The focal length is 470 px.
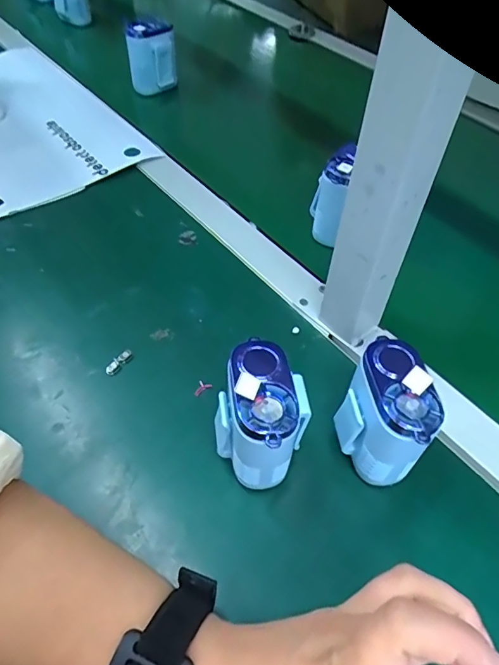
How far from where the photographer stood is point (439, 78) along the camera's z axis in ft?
0.765

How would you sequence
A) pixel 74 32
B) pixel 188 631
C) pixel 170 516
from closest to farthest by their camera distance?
pixel 188 631 → pixel 170 516 → pixel 74 32

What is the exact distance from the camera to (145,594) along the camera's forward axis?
0.224m

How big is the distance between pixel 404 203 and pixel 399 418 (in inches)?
5.23

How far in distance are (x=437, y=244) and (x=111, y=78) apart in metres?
0.763

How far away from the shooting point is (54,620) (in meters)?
0.218

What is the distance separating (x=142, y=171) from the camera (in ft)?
1.799

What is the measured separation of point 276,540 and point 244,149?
4.377 ft

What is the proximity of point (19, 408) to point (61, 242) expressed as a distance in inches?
6.97

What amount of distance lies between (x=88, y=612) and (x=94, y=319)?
24.0 centimetres

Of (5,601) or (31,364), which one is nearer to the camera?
(5,601)

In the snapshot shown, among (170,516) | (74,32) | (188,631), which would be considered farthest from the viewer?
(74,32)

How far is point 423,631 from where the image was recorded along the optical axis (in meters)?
0.168

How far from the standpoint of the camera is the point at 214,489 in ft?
1.043

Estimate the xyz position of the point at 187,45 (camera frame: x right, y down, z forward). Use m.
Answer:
(-0.153, -0.706, 1.152)

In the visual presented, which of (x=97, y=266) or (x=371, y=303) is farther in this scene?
(x=97, y=266)

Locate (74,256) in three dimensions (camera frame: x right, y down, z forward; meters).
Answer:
(-0.165, -0.072, 0.443)

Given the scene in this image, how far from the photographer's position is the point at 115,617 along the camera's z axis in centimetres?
21.6

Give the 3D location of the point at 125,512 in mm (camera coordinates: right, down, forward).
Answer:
(-81, 117, 306)

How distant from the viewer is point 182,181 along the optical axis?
0.538m

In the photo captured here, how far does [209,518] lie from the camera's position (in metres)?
0.308

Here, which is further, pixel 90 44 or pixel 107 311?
pixel 90 44

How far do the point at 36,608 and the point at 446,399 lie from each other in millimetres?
309
